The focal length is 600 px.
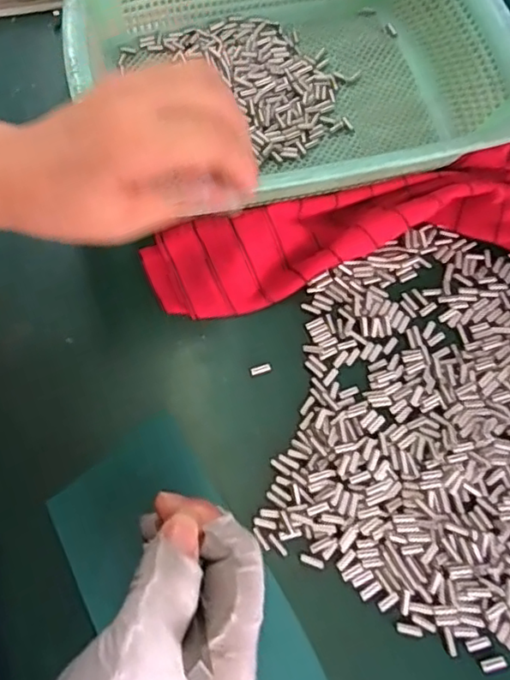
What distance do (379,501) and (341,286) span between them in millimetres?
133

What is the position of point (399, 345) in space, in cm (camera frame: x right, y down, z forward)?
(9.3, -0.1, 42.5)

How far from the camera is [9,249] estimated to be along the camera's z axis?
0.385 m

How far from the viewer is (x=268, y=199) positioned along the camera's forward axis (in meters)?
0.409

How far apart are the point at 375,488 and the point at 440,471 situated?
1.63 inches

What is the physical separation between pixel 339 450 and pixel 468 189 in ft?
0.635

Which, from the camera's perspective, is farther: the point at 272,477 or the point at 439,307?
the point at 439,307

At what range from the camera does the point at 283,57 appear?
0.460 metres

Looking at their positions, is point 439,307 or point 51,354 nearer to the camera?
point 51,354

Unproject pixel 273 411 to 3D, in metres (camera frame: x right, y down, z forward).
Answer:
(0.009, 0.041, 0.404)

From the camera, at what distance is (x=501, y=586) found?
396 mm

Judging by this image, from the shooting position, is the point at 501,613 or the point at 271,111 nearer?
the point at 501,613

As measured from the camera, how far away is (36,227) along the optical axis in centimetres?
27.5

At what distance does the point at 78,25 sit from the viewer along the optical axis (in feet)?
1.235

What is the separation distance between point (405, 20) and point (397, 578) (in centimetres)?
39.8

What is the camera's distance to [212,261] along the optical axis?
1.342 feet

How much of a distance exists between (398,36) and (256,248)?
9.05 inches

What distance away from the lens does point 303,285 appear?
422 mm

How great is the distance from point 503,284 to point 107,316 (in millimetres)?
272

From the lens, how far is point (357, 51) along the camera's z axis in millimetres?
474

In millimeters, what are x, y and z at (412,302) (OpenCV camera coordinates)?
(105, -29, 435)
